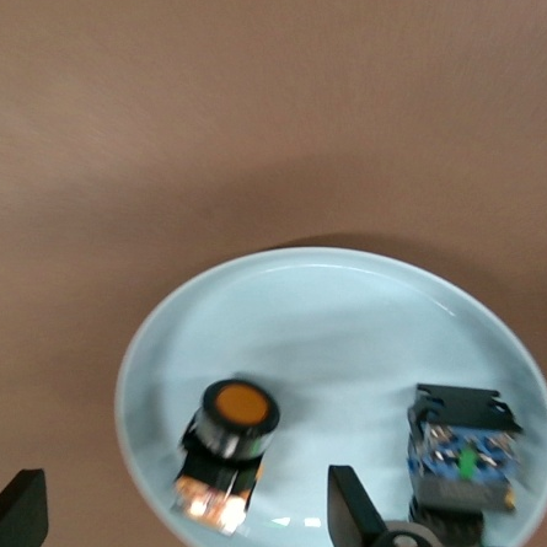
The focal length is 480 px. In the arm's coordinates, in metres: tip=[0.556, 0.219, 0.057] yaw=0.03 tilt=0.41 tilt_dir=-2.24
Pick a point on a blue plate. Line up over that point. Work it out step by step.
Blue plate: at (341, 309)
Going straight down, the gripper lands at: (222, 404)
Gap right in the picture ≈ 0.045 m
Gap up in the picture ≈ 0.039 m
Picture right, in the arm's axes = (cos(yaw), sin(yaw)) = (cos(0.03), sin(0.03)) = (1.000, 0.030)
Picture up, in the arm's axes = (-sin(yaw), cos(yaw)) = (-0.030, 1.000)
Move = gap right × picture right + gap up × picture up = 0.045 × (1.000, 0.030) + 0.039 × (-0.030, 1.000) = (0.044, 0.040) m
Target = tip + move = (0.556, 0.219) + (0.044, 0.040) = (0.600, 0.259) m
Distance to move = √(0.044² + 0.040²) = 0.059 m
Already lined up (within 0.02 m)? 0.059 ≥ 0.02, so no
